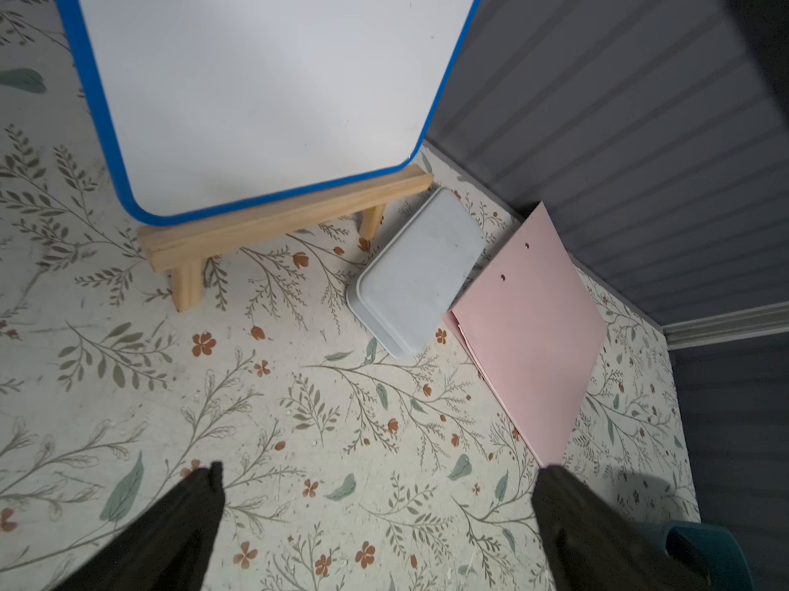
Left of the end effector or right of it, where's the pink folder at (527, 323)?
Right, no doubt.

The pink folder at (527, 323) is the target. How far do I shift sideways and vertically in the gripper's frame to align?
It's 8.0 in right and 5.5 in down.

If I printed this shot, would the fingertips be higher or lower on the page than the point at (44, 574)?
In the shot, the fingertips appear higher than the point at (44, 574).

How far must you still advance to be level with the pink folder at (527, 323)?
Approx. 12.2 in.

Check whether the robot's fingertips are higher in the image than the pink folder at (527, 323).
No.

